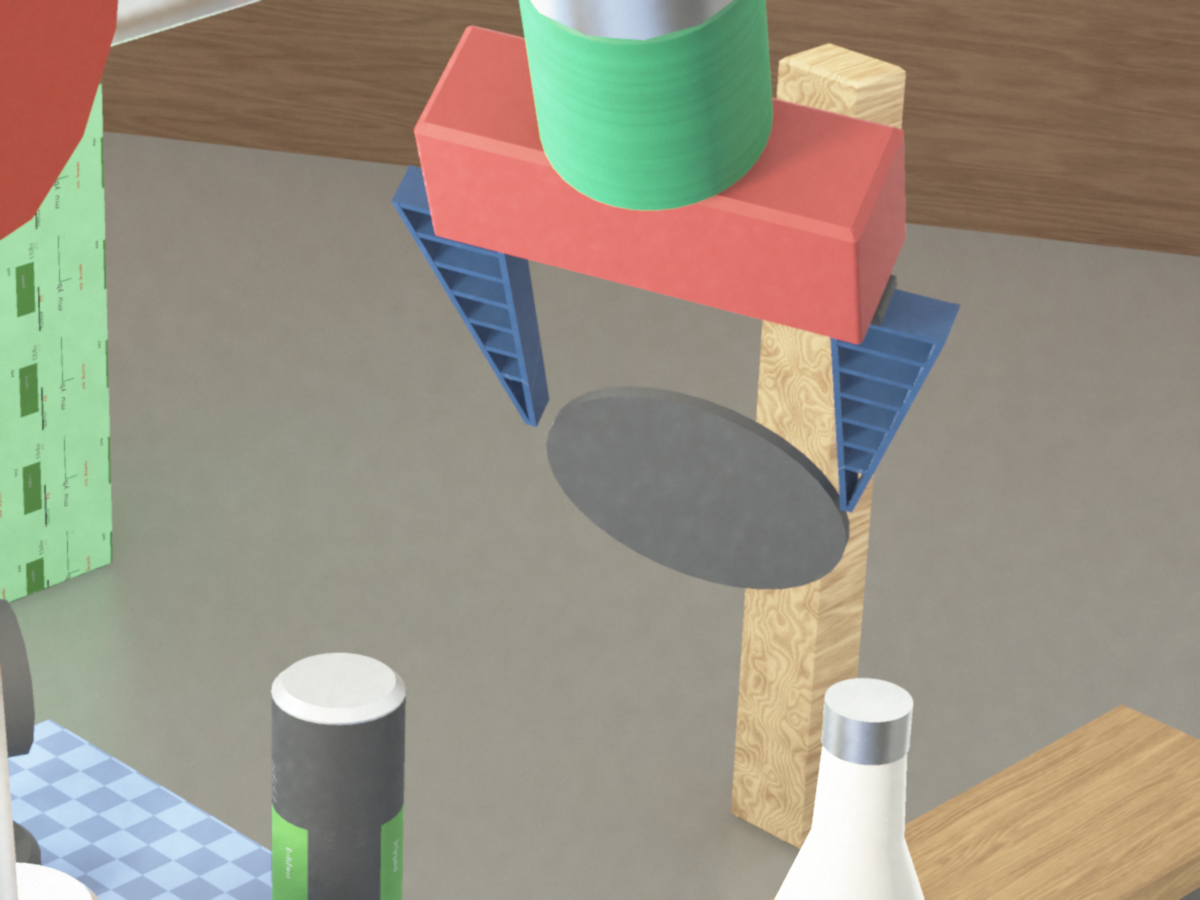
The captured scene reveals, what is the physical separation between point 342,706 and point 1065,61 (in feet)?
10.55

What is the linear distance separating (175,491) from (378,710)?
245.0cm

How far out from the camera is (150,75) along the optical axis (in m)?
4.73

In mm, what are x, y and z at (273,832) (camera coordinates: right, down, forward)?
(-131, 154, 1410)

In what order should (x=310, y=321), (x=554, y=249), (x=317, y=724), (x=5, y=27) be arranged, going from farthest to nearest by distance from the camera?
(x=310, y=321) → (x=317, y=724) → (x=554, y=249) → (x=5, y=27)

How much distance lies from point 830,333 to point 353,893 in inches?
19.23

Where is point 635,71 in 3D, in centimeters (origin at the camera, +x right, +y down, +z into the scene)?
(0.9, -9.8, 91.0)

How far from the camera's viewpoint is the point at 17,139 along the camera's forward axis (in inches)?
22.37

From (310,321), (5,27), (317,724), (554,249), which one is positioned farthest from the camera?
(310,321)

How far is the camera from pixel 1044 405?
4087 mm

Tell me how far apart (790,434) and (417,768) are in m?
0.52

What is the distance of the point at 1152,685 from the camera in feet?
11.44

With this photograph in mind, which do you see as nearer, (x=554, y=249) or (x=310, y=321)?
(x=554, y=249)

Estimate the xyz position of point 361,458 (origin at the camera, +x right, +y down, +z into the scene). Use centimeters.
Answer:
(-26.4, 0.9, 388.7)

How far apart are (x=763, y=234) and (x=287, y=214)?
360.6 cm

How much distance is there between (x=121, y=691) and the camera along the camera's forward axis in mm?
3397

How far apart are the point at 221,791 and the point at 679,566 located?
211.7 centimetres

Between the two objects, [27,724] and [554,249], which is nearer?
[554,249]

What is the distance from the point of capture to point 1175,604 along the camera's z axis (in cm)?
364.7

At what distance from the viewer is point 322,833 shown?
1389mm

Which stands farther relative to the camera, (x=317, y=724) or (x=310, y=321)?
(x=310, y=321)

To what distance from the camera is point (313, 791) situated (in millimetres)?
1381

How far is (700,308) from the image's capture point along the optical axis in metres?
4.31
